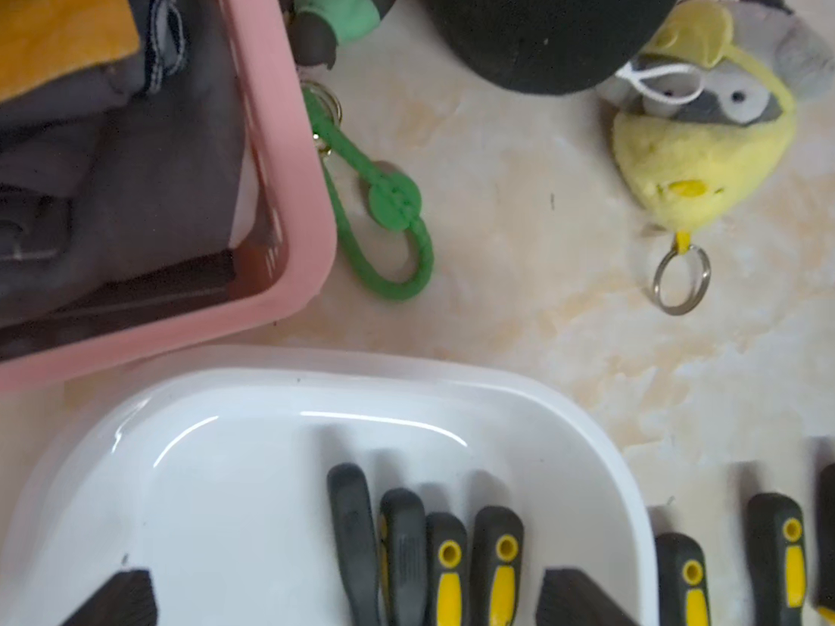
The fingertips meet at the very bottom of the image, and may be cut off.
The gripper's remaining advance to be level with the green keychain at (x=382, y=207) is 136 mm.
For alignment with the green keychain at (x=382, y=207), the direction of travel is right.
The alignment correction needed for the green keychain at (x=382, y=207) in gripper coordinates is 16 mm right and 30 mm up.
